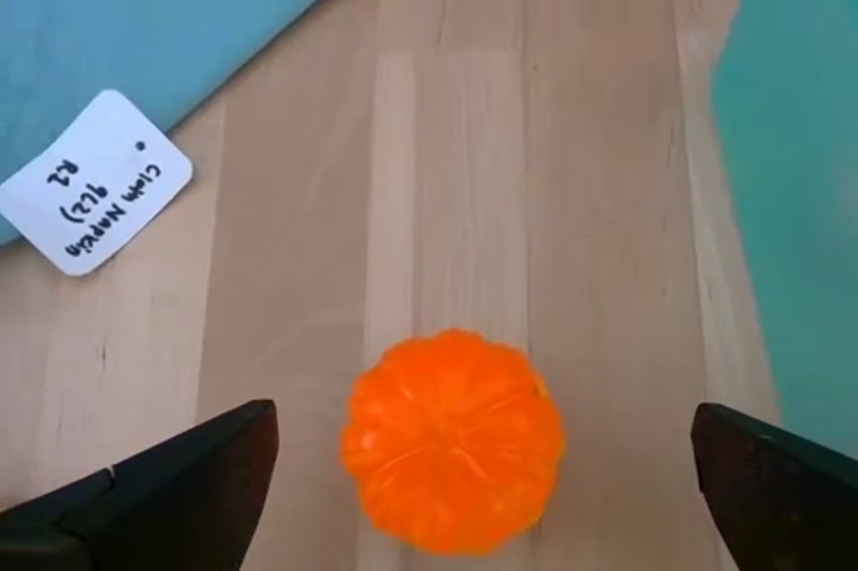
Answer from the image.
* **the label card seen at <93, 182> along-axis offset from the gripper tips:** 8 centimetres
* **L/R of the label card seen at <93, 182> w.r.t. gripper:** Left
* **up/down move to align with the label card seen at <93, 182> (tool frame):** Up 4 centimetres
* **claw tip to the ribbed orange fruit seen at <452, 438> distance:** 1 centimetre
